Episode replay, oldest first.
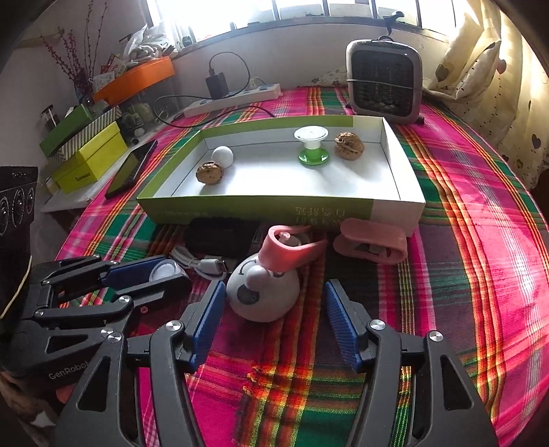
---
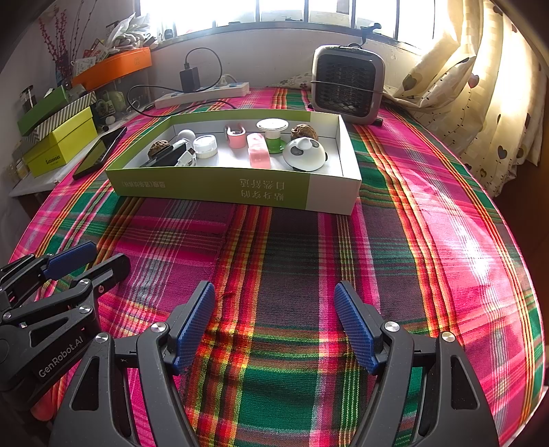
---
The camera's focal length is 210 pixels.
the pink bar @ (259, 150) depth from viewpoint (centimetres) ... 18.5
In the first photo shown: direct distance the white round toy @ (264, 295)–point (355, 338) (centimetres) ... 5.5
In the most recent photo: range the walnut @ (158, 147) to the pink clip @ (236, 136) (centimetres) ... 9.4
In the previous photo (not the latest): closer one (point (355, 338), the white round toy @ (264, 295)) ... point (355, 338)
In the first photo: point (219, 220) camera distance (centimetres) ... 15.6
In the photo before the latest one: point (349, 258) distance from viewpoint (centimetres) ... 13.5
